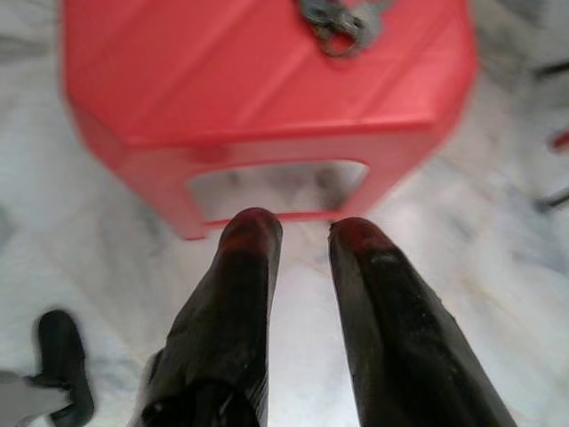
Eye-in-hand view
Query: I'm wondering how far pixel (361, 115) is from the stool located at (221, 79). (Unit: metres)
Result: 0.09 m
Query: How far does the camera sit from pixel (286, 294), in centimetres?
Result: 61 cm
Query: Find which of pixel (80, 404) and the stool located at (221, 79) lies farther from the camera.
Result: pixel (80, 404)
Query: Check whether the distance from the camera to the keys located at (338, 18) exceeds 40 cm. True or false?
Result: false
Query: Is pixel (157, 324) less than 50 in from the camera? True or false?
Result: true
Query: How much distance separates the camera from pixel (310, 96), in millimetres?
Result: 213 mm
